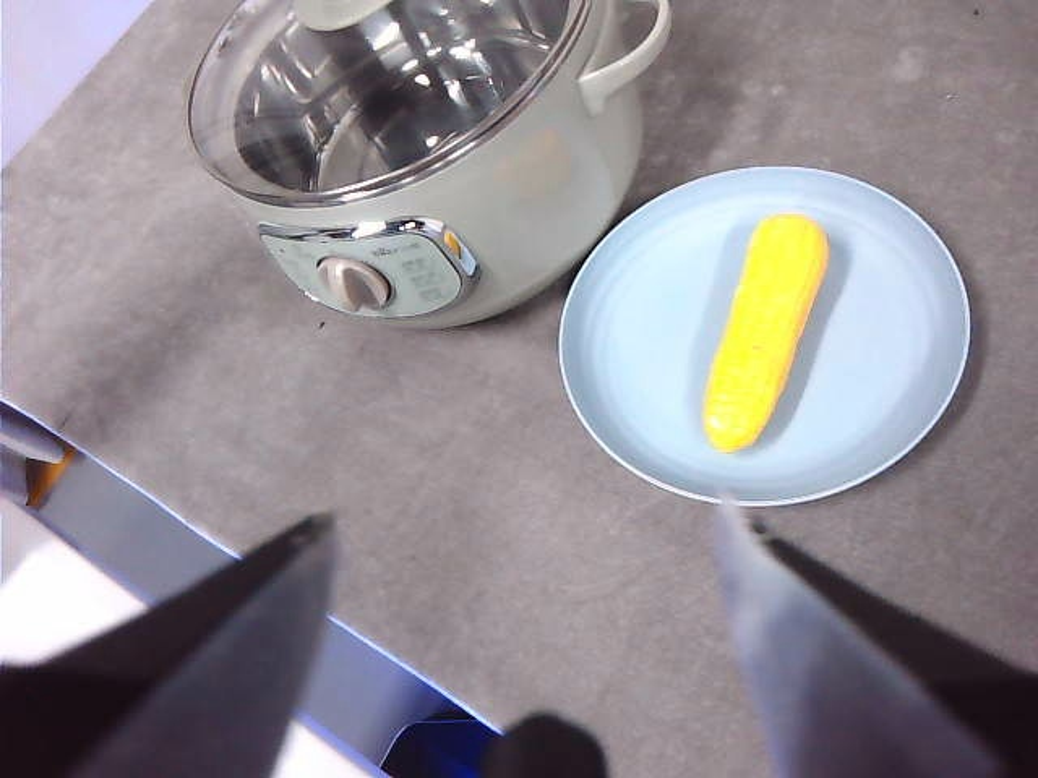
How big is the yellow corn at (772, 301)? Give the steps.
Actual size ≈ 12.9 cm
Edges: (722, 451), (801, 216)
Apparent size = sqrt((801 - 722)^2 + (451 - 216)^2) = 248 px
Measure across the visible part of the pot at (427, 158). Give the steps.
Actual size ≈ 23.5 cm
Edges: (203, 163), (636, 163)
Apparent size = 636 - 203 = 433 px
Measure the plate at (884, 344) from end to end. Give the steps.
Actual size ≈ 19.8 cm
Edges: (560, 336), (969, 336)
Apparent size = 969 - 560 = 409 px
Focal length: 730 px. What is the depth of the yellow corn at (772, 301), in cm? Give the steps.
Distance = focal length * actual size / apparent size = 730 * 12.9 / 248 = 38.0 cm
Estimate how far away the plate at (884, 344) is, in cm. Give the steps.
Distance = focal length * actual size / apparent size = 730 * 19.8 / 409 = 35.3 cm
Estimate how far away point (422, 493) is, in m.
0.41
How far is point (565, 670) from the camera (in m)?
0.35
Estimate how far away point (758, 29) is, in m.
0.50
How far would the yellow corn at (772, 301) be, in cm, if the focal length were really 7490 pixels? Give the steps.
Distance = focal length * actual size / apparent size = 7490 * 12.9 / 248 = 389.6 cm
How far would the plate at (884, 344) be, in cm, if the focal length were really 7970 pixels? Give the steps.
Distance = focal length * actual size / apparent size = 7970 * 19.8 / 409 = 385.8 cm
